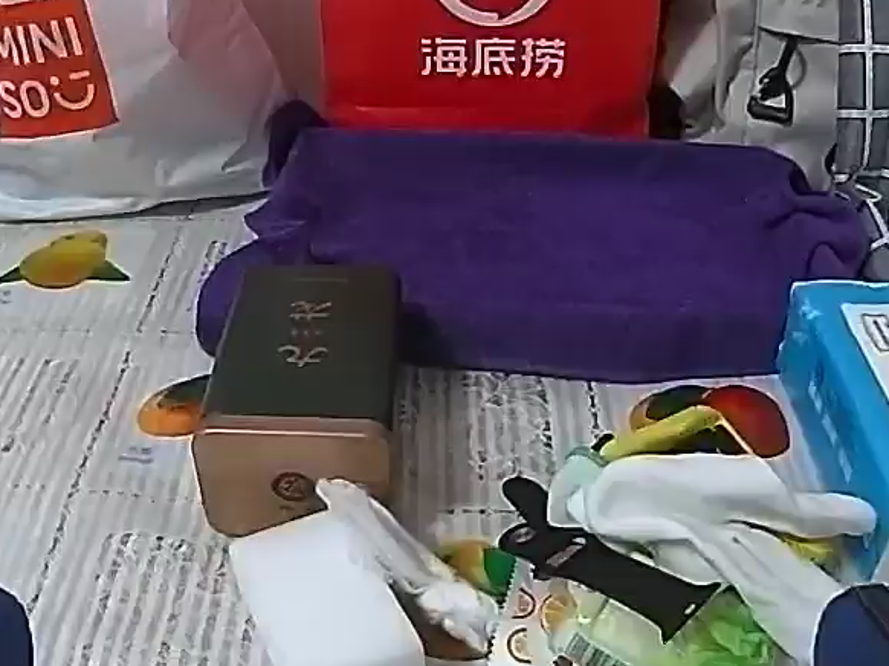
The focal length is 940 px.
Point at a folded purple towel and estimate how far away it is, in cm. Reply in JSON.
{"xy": [546, 240], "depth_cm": 58.1}
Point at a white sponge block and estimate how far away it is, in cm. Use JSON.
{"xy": [324, 620], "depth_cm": 32.0}
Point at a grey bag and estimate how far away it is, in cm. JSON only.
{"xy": [762, 48], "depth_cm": 60.9}
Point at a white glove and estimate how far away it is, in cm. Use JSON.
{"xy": [711, 507], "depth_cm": 32.4}
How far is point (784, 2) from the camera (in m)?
0.586
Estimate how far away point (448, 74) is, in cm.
61.0
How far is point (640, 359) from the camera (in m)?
0.472
